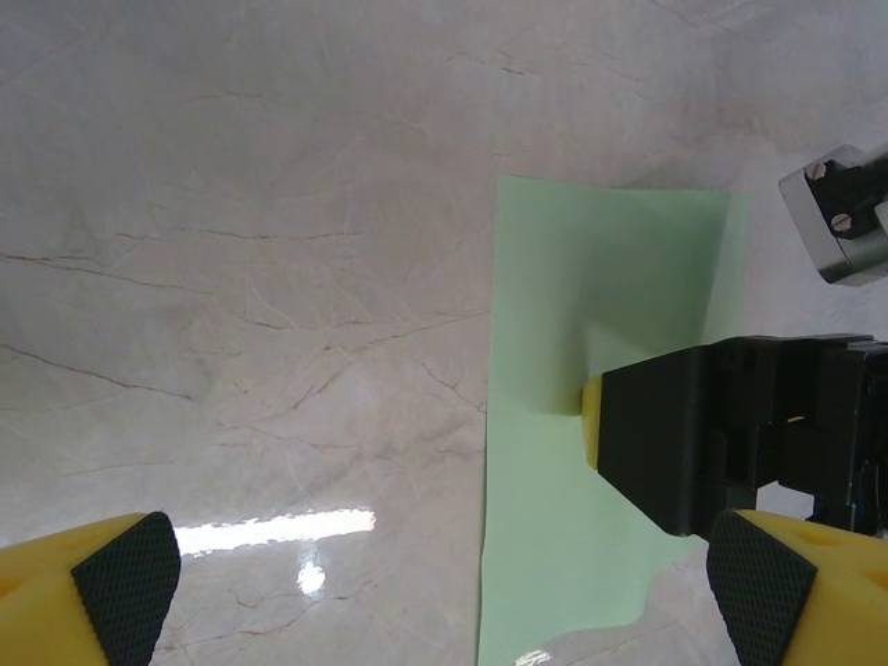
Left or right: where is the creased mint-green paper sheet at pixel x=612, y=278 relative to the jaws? right
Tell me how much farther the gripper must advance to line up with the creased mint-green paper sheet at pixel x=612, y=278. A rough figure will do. roughly 0.15 m
